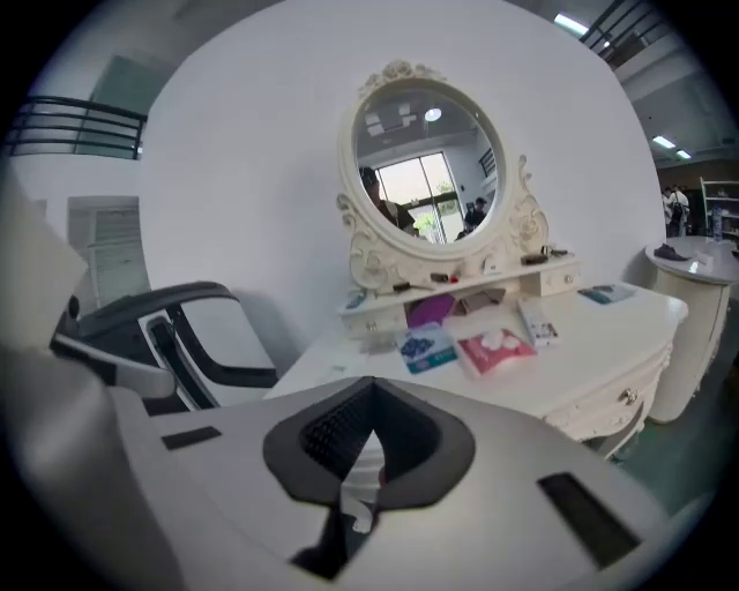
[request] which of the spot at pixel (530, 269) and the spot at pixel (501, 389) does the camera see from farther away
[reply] The spot at pixel (530, 269)
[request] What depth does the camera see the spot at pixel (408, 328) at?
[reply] 433 mm
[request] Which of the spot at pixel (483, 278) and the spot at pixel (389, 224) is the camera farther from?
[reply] The spot at pixel (389, 224)
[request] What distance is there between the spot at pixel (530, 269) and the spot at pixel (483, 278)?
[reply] 133 mm
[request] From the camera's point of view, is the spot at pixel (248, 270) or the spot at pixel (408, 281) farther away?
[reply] The spot at pixel (248, 270)
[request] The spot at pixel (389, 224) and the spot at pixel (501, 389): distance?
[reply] 458 mm
